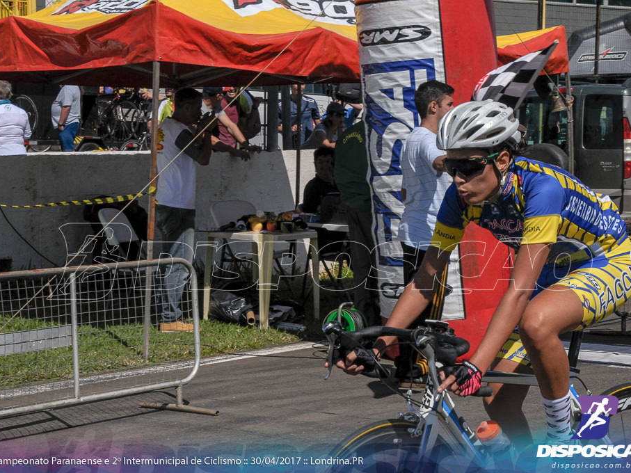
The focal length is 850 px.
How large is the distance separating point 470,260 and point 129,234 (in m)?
4.65

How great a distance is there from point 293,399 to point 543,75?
252 inches

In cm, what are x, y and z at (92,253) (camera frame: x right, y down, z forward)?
(-273, 21, 1042)

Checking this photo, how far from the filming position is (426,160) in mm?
6653

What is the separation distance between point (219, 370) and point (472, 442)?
14.7 feet

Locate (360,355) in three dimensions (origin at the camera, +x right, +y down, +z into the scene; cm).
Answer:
(15, 41, 294)

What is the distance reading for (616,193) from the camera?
13.6m

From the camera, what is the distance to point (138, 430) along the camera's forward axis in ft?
18.9

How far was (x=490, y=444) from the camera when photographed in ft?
11.1

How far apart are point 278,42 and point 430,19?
71.4 inches

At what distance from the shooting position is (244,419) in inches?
235

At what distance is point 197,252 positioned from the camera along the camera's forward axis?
35.0 feet

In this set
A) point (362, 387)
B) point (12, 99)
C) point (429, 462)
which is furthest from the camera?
point (12, 99)

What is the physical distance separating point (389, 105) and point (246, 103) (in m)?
6.95

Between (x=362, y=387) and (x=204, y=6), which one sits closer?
(x=362, y=387)

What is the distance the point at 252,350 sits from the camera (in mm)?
8226

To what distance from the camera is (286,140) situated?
13601 millimetres

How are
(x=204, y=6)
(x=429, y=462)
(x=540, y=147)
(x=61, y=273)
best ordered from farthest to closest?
1. (x=540, y=147)
2. (x=204, y=6)
3. (x=61, y=273)
4. (x=429, y=462)

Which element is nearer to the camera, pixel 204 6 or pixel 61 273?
pixel 61 273

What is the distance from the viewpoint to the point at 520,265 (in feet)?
10.8

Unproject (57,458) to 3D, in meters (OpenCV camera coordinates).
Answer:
(-1.56, 1.34, 5.14)

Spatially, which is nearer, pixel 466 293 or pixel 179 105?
pixel 466 293

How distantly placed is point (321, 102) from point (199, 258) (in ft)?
47.3
